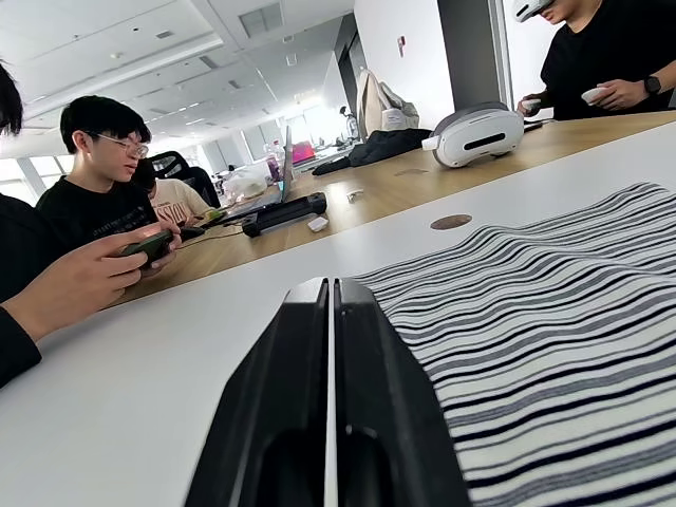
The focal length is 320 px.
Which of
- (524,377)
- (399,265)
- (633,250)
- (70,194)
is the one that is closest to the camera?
(524,377)

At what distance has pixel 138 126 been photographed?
0.94 meters

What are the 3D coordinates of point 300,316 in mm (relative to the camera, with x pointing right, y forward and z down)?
(-10, 75, 10)

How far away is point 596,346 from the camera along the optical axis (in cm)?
17.6

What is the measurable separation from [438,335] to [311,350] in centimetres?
17.9

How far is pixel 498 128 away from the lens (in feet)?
2.10

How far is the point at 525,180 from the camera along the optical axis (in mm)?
486

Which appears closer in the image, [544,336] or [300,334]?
[300,334]

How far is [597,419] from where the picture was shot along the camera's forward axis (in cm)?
14.2

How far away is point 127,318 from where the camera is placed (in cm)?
46.7

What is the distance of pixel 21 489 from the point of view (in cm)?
21.0

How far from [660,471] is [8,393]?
55.4cm

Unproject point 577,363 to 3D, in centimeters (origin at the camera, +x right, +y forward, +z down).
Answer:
(12.6, 17.1, 4.7)

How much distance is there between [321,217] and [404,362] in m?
0.60

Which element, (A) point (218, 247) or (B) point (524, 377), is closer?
(B) point (524, 377)

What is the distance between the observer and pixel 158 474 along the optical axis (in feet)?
0.63

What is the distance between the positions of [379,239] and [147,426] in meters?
0.33

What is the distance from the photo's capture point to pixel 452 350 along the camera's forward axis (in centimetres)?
20.9

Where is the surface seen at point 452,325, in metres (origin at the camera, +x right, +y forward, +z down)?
(0.081, 0.232, 0.037)

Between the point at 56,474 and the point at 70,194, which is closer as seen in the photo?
the point at 56,474

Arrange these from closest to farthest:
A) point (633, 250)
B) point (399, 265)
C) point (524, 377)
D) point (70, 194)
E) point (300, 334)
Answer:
point (300, 334), point (524, 377), point (633, 250), point (399, 265), point (70, 194)

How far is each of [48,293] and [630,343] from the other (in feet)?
1.87

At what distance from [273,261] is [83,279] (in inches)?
9.65
